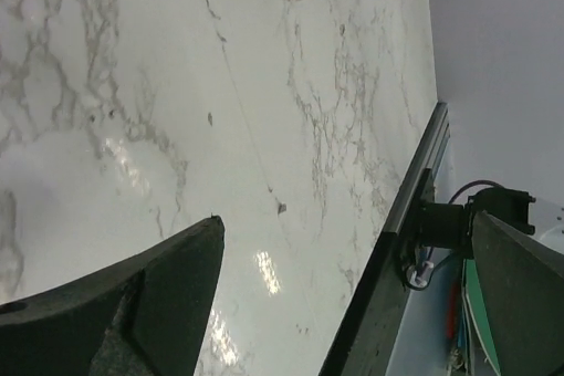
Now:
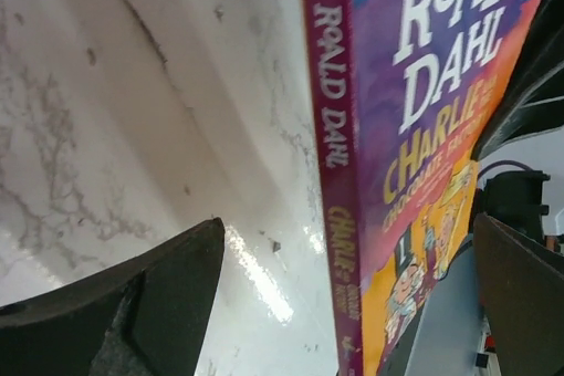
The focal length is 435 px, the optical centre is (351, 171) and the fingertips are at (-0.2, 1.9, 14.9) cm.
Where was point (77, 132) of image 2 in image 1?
[122, 20]
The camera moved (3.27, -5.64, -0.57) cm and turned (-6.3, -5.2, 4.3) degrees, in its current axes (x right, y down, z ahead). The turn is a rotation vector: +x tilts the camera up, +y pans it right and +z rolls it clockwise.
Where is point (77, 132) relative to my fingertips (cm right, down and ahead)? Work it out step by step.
Match in image 1: (122, 20)
Lens distortion: small
Corrected for the turn = (122, 20) rotated by (6.3, 5.2, -4.3) degrees = (150, -11)
Shift in y = -11 - 132 = -143 px
Pixels from centre = -11 - 171 = -182 px
Depth = (focal length * move down - pixels from centre * move ahead) / shift = (435 * (-5.64) - (-182) * (-0.57)) / (-143) = (-2453.4 - 103.74) / (-143) = -2557.14 / (-143) = 17.9 cm
Right of the camera = (x - centre x) * depth / focal length = (77 - 351) * 17.9 / 435 = -11.3 cm
Down from the camera = (y - centre y) * depth / focal length = (132 - 171) * 17.9 / 435 = -1.6 cm
From the fingertips = (right, down, depth) - fingertips = (-11.3, -1.6, 17.9) - (-0.2, 1.9, 14.9) = (-11.1, -3.5, 3.0) cm
Between the fingers? no
